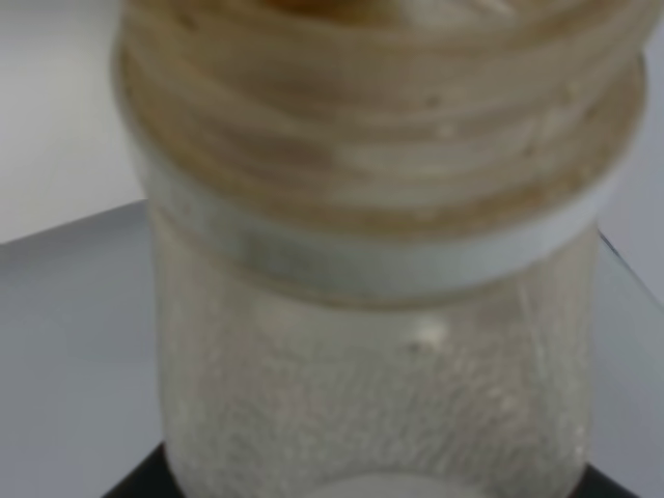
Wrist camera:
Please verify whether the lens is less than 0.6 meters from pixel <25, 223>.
Yes

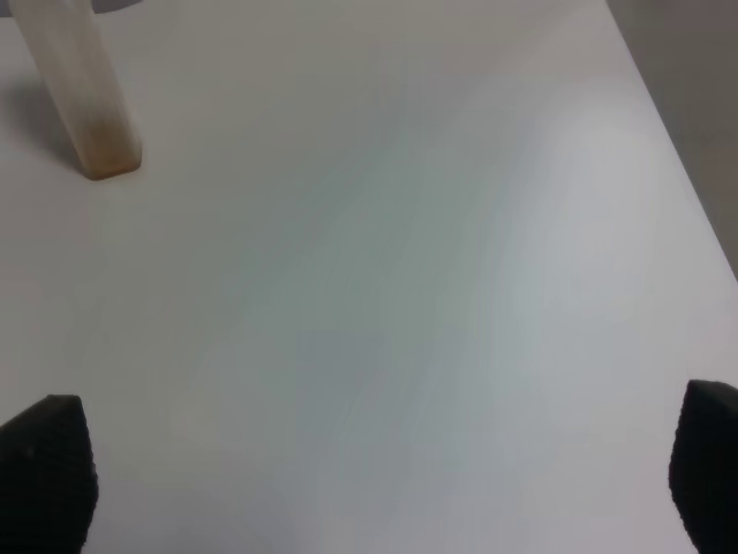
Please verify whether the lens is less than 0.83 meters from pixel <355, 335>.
Yes

